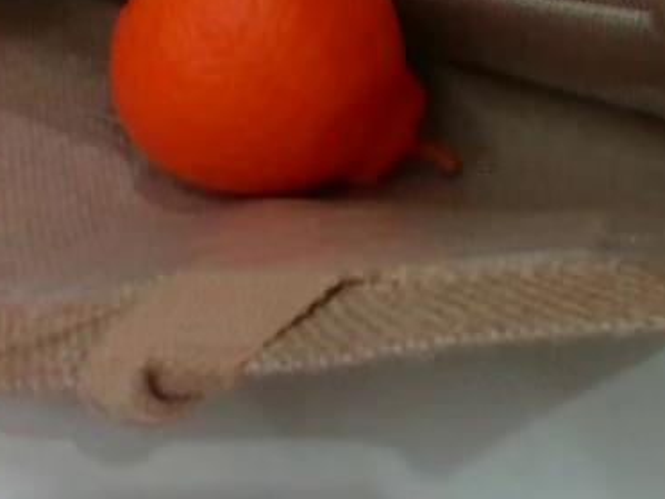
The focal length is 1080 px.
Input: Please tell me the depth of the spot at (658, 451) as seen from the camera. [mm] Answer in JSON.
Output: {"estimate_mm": 255}
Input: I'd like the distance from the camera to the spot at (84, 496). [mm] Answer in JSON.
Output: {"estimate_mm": 256}
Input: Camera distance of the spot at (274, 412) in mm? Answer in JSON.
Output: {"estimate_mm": 267}
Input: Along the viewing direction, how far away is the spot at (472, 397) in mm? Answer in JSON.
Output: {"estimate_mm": 267}
